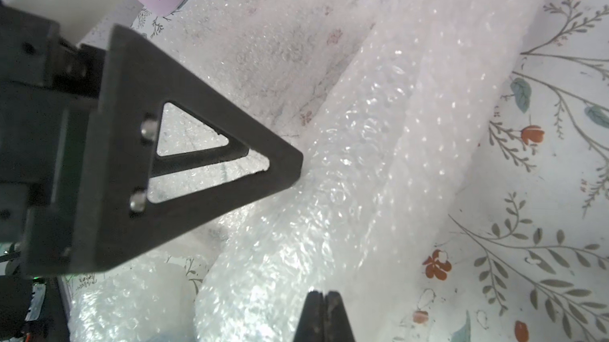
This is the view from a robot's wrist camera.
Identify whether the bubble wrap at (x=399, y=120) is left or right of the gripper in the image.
right

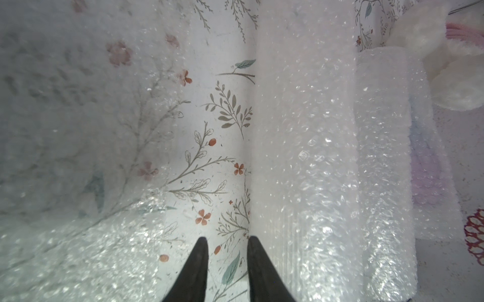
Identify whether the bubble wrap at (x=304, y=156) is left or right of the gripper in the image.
right

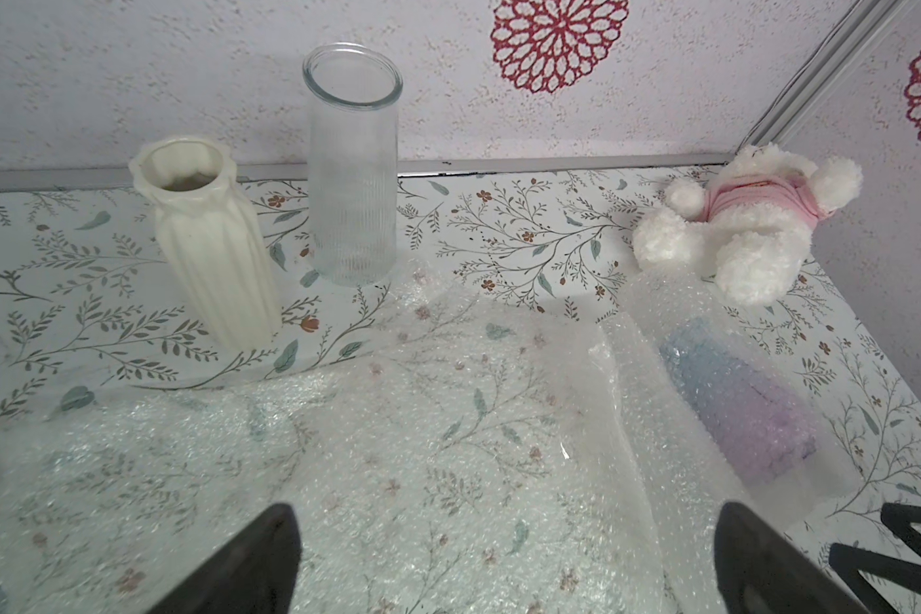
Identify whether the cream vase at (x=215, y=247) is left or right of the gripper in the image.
left

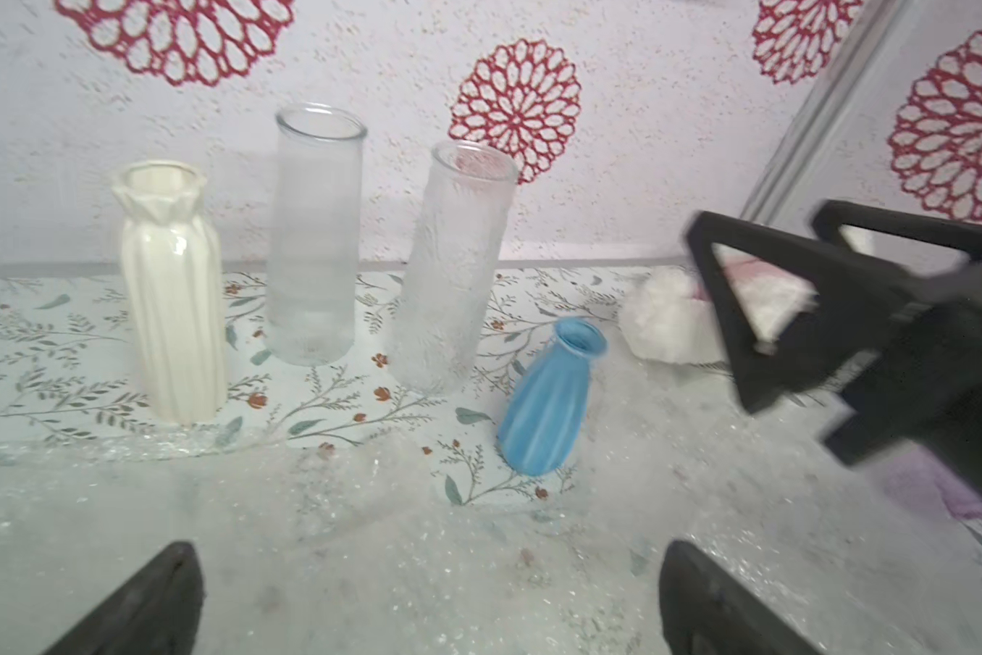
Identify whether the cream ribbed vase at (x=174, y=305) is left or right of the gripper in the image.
left

